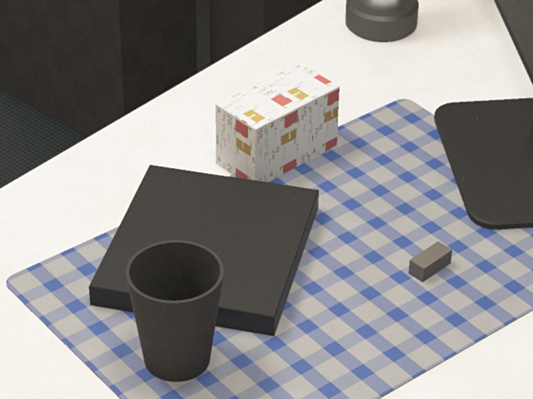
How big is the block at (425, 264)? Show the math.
True span ≈ 4.7 cm
Endpoints: (410, 274), (450, 248)
Apparent span = √((450 - 410)² + (274 - 248)²) = 48 px
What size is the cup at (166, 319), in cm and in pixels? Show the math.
True span ≈ 12.4 cm
Endpoints: (158, 378), (179, 240)
Apparent span = √((179 - 158)² + (378 - 240)²) = 140 px
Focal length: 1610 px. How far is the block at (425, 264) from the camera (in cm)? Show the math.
Depth = focal length · true span / apparent span = 1610 · 4.7 / 48 = 157.6 cm
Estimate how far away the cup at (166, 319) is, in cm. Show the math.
Depth = focal length · true span / apparent span = 1610 · 12.4 / 140 = 142.6 cm
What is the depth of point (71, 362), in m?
1.452
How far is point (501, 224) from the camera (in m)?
1.604
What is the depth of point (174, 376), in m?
1.424
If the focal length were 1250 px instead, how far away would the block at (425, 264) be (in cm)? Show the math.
Depth = focal length · true span / apparent span = 1250 · 4.7 / 48 = 122.4 cm
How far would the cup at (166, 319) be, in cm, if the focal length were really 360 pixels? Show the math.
Depth = focal length · true span / apparent span = 360 · 12.4 / 140 = 31.9 cm
